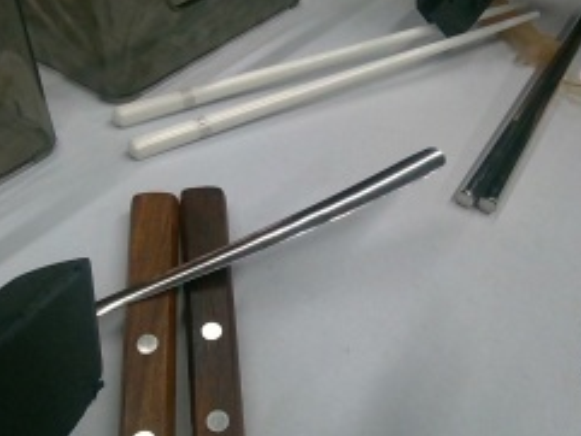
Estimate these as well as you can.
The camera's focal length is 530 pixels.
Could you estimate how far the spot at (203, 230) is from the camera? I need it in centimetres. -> 17.6 centimetres
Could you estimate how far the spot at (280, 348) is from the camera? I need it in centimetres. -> 16.2 centimetres
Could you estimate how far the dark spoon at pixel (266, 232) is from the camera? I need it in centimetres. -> 16.7 centimetres
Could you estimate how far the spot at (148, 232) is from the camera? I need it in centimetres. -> 17.3 centimetres
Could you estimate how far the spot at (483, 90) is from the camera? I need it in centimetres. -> 27.6 centimetres
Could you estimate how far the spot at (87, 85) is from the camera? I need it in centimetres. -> 23.5 centimetres
